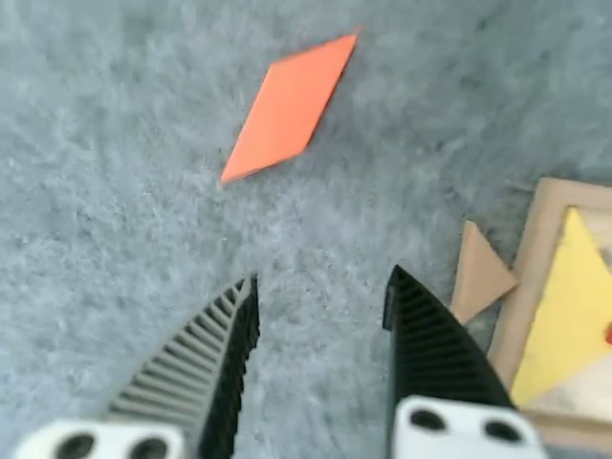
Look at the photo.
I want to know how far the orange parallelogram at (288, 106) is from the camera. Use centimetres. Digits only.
16.2

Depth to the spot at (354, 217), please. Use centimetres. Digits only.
17.8

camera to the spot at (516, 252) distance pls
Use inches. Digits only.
7.1

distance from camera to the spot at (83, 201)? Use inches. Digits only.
7.0

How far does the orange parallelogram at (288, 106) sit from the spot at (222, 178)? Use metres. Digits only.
0.039

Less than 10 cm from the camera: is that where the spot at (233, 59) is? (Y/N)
N.

